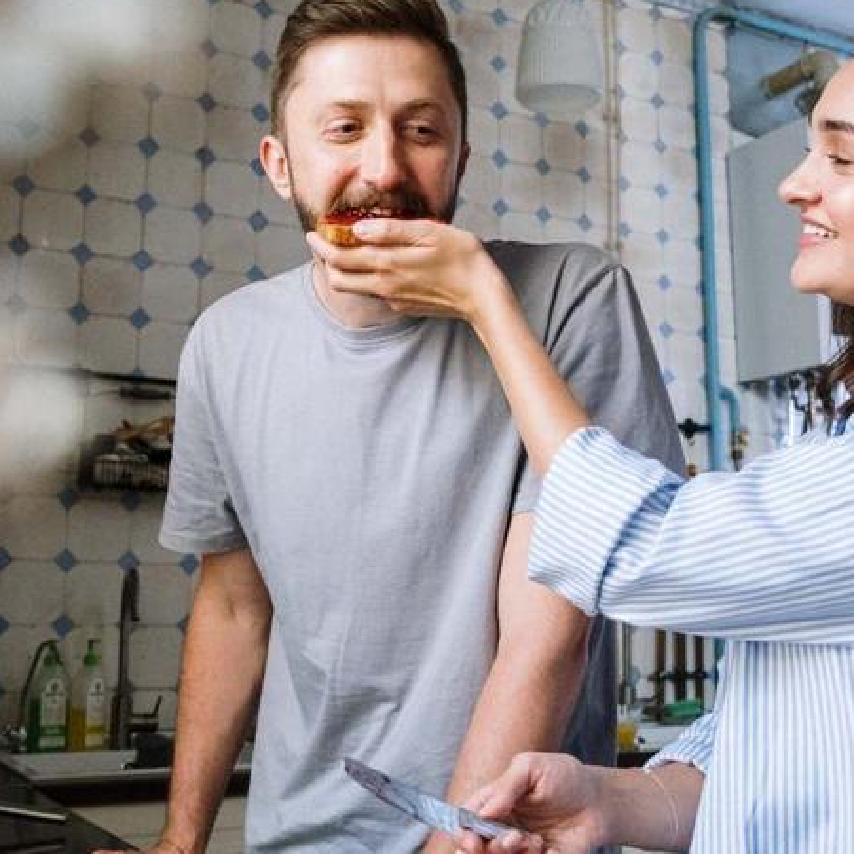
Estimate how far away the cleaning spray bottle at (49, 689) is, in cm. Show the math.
Edge pixels: (48, 640), (45, 751)
Real size ≈ 27.8 cm
Size in pixels = √((48 − 45)² + (751 − 640)²) = 111 px
Focal length ≈ 1250 px
Distance from the camera = focal length × real size ÷ size in pixels = 1250 × 27.8 ÷ 111 = 313.1 cm
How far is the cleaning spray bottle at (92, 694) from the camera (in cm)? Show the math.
Edge pixels: (93, 637), (88, 749)
Real size ≈ 28.7 cm
Size in pixels = √((93 − 88)² + (749 − 637)²) = 112 px
Distance from the camera = focal length × real size ÷ size in pixels = 1250 × 28.7 ÷ 112 = 320.3 cm
